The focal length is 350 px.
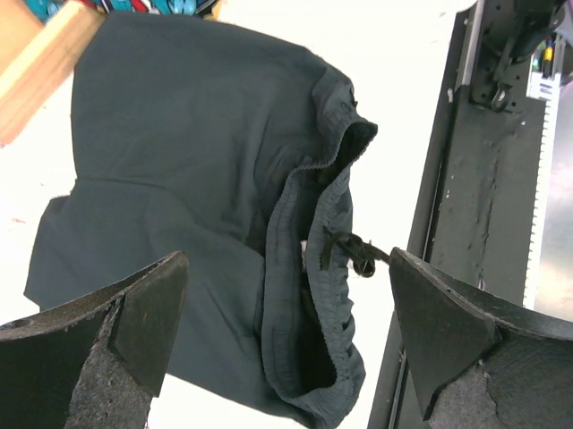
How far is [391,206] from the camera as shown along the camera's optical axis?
41.8cm

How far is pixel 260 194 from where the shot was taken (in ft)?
1.30

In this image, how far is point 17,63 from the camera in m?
0.38

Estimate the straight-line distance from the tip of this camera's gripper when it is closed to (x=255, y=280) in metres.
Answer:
0.22

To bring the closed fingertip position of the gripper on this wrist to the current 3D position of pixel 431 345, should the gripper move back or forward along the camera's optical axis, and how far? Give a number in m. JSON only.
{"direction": "back", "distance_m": 0.045}

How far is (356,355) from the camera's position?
0.34 m

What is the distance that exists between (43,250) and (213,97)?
9.87 inches

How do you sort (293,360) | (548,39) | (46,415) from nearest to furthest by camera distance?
(46,415) → (293,360) → (548,39)

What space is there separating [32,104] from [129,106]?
0.12m

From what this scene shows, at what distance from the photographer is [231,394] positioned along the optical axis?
0.34 m

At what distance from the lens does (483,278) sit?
1.314 ft

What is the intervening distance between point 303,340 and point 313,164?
0.18 m

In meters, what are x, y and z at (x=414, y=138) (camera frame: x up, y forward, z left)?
(0.098, 0.438, -0.155)

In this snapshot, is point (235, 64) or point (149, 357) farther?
point (235, 64)

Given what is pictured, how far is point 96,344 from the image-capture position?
8.0 cm

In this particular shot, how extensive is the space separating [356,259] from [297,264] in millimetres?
63

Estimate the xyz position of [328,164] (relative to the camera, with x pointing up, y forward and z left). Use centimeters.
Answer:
(5.1, 35.2, -3.7)

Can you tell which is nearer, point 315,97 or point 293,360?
point 293,360

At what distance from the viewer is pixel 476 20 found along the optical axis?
0.47 meters

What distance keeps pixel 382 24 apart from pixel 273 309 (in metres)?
0.40

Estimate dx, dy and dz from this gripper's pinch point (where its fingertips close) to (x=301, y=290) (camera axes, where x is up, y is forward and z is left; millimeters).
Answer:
(-58, 212, -12)

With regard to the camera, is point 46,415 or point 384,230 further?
point 384,230

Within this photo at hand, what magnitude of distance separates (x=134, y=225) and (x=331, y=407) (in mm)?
246

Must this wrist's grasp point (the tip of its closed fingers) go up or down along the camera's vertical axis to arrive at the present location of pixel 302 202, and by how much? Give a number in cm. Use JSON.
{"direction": "up", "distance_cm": 3.3}

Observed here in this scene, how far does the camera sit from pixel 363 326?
38.7cm

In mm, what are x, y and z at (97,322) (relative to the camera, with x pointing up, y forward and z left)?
(-25, 80, 45)

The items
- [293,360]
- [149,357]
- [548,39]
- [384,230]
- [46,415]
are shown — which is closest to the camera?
[46,415]
